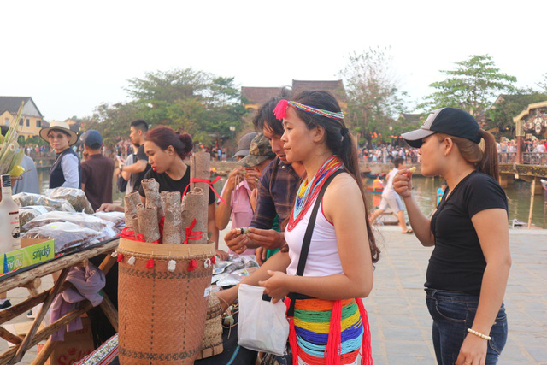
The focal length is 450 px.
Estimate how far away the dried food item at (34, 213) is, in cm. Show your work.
Endpoints: (20, 230), (50, 207)
True span: about 21.3 cm
Span in the image = sqrt((50 - 20)^2 + (230 - 207)^2) = 38 px
Depth = focal length * true span / span in the image = 450 * 21.3 / 38 = 252.2 cm
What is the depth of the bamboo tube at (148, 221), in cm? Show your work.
Endpoints: (144, 205), (149, 242)
True span: about 13.9 cm
Span in the image = sqrt((149 - 144)^2 + (242 - 205)^2) = 37 px
Depth = focal length * true span / span in the image = 450 * 13.9 / 37 = 169.1 cm
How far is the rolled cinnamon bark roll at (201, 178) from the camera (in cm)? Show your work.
Endpoints: (208, 152), (208, 204)
True span: about 22.1 cm
Span in the image = 204 - 152 = 52 px
Depth = focal length * true span / span in the image = 450 * 22.1 / 52 = 191.2 cm
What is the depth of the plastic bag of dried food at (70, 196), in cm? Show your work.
Endpoints: (48, 189), (93, 212)
True span: about 35.9 cm
Span in the image = sqrt((93 - 48)^2 + (212 - 189)^2) = 51 px
Depth = focal length * true span / span in the image = 450 * 35.9 / 51 = 316.8 cm
